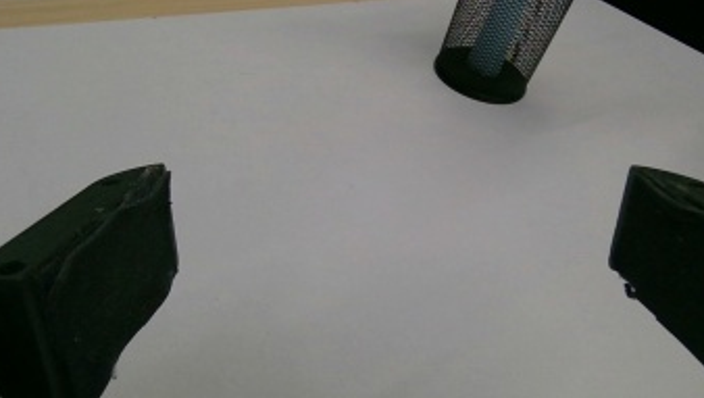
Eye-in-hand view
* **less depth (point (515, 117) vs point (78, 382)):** point (78, 382)
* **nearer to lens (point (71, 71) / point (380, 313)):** point (380, 313)
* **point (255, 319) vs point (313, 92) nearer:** point (255, 319)
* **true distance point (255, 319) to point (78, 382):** 13.7 centimeters
